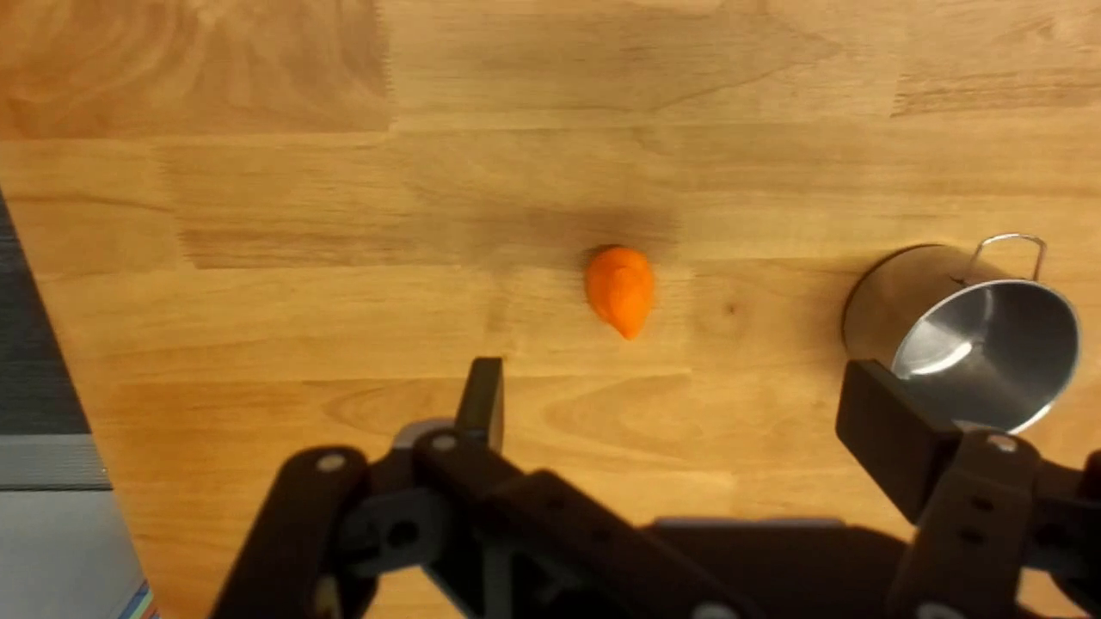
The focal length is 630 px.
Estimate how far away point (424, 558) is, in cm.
11.6
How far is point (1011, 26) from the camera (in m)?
0.317
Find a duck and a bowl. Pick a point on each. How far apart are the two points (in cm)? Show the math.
Duck: at (620, 291), depth ≈ 33.8 cm
Bowl: at (903, 289), depth ≈ 33.5 cm
Gap in the image plane ≈ 15.0 cm
Depth gap = 33.8 - 33.5 = 0.3 cm
Total distance = √(gap in the image plane² + depth gap²) = √(15.0² + 0.3²) = 15.0 cm
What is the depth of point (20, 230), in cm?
36.6
